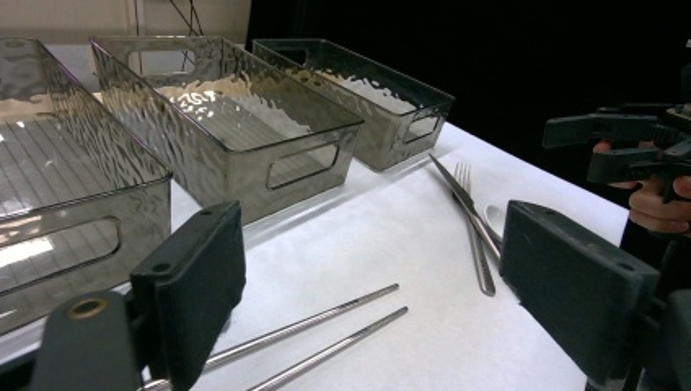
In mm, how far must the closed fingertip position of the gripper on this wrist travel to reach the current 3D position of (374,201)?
266

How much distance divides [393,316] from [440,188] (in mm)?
217

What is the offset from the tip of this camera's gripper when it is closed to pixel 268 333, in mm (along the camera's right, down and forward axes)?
(-60, 81, 115)

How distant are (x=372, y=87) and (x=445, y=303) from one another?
0.389 metres

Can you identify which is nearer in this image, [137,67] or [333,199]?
[333,199]

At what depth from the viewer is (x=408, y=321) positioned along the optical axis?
0.863 ft

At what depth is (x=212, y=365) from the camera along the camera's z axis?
20.4 centimetres

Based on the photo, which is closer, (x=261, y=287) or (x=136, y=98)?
(x=261, y=287)

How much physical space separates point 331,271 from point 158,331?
22.4 cm

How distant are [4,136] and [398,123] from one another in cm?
37.6

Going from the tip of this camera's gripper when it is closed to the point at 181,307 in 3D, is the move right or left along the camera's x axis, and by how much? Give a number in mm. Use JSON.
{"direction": "left", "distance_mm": 39}

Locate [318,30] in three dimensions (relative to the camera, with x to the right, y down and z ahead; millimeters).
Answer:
(-88, -540, 1148)

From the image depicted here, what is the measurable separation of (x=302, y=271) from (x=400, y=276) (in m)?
0.083

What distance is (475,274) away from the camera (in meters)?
0.323

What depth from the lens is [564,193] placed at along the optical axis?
515 millimetres

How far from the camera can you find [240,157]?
0.830ft

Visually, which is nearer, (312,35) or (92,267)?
(92,267)

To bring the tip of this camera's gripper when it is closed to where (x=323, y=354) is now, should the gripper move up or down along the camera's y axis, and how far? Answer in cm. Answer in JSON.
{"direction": "down", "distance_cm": 9.4}

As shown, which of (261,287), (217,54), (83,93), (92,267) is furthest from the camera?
(217,54)

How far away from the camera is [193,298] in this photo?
0.225 ft

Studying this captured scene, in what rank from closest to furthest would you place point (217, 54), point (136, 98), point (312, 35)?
point (136, 98) → point (217, 54) → point (312, 35)

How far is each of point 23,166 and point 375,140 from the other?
33.0cm

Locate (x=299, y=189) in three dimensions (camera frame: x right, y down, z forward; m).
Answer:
(-0.043, -0.006, 0.330)

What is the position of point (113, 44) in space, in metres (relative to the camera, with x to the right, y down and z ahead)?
(-0.253, -0.165, 0.382)

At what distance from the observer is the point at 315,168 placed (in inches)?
15.54

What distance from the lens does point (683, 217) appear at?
11.19 inches

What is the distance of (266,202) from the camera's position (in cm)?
30.5
